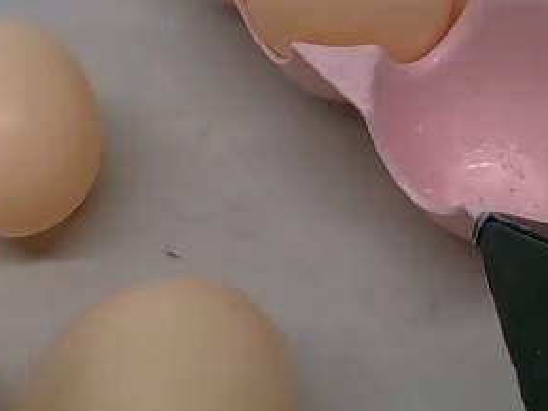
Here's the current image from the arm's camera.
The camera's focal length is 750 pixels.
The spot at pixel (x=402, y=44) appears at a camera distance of 0.15m.
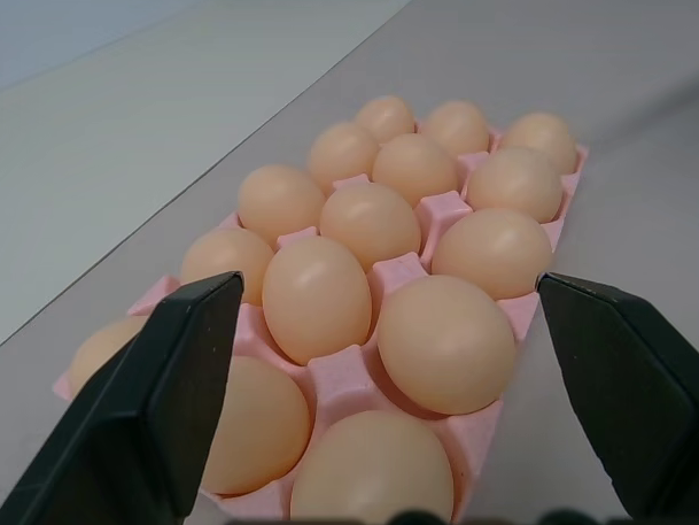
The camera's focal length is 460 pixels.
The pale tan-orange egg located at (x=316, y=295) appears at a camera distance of 0.15m.
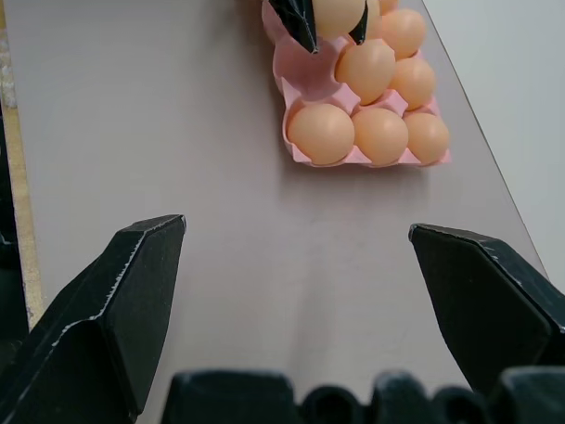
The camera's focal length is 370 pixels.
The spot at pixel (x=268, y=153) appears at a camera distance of 0.24m.
